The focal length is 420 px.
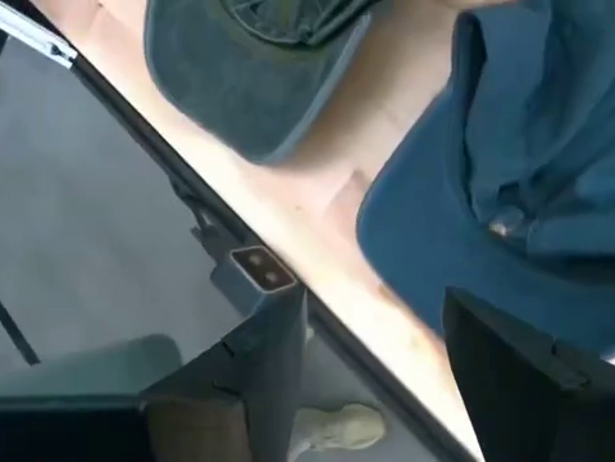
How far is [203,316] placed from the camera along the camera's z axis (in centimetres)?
139.9

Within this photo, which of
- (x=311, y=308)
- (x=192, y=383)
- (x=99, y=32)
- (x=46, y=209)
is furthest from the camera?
(x=46, y=209)

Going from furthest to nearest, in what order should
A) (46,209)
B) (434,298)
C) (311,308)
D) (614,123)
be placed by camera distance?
(46,209) > (311,308) > (434,298) > (614,123)

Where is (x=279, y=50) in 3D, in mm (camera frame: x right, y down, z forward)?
(-20, -136, 314)

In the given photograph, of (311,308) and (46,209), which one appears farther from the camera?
(46,209)

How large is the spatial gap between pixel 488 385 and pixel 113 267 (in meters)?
1.662

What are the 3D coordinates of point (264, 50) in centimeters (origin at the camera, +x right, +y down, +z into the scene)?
(-3.2, -13.8, 32.0)

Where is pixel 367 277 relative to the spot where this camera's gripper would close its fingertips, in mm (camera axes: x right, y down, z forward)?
(25, 16, 194)

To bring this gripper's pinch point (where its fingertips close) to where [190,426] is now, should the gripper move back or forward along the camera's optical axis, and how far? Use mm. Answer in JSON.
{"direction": "back", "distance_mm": 65}

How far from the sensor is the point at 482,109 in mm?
222

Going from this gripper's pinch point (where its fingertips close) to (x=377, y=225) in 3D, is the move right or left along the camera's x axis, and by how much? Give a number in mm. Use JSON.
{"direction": "right", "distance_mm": 26}

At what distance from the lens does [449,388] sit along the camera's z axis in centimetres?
27.6

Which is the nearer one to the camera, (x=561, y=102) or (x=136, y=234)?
(x=561, y=102)

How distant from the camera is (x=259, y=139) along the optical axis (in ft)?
1.039

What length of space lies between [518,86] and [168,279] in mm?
1387

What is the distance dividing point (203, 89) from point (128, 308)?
1.378 meters

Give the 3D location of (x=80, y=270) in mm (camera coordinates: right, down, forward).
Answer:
(-864, 149, 1645)

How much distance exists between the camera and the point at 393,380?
293 mm

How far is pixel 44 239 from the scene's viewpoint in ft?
5.675

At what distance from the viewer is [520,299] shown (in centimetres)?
23.2

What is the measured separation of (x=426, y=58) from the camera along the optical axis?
280mm

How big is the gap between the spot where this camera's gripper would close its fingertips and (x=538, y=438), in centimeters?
5.1

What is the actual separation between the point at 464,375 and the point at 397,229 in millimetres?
181

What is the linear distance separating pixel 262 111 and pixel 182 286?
47.46 inches

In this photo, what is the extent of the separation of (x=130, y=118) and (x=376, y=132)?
0.247 meters

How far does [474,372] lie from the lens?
0.271 feet

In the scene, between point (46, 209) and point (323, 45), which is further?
point (46, 209)
